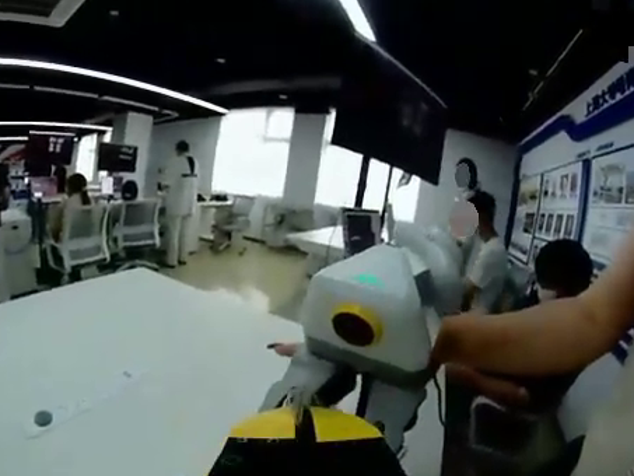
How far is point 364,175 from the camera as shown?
103.2cm

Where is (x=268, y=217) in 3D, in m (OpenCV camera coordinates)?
(-0.850, -0.360, 5.135)

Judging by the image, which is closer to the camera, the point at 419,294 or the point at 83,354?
the point at 419,294

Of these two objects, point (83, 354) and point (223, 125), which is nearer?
point (83, 354)

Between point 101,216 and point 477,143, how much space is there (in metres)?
4.923

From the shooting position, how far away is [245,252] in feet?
15.673

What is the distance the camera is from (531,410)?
2.169 ft

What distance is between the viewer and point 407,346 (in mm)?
133

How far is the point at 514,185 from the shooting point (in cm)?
373.1

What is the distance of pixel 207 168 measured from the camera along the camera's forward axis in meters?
5.628

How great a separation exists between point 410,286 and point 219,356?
0.593 metres

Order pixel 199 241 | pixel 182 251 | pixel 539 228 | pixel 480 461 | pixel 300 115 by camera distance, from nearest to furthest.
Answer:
pixel 480 461
pixel 539 228
pixel 182 251
pixel 199 241
pixel 300 115

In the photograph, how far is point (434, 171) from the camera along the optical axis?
3.588 feet

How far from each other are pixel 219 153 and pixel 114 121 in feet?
9.061

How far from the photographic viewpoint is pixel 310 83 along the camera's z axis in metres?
4.037

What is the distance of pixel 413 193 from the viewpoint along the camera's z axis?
4498mm

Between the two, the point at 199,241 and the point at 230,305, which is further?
the point at 199,241

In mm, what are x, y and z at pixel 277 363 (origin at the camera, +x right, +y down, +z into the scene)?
(-88, 282, 626)

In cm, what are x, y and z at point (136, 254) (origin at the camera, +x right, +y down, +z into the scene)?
(-209.7, 14.3, 300.3)

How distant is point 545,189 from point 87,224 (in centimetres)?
452.8

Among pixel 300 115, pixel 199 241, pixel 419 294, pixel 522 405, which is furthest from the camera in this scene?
pixel 300 115

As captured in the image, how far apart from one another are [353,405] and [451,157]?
14.616ft

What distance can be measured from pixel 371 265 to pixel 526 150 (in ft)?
14.802
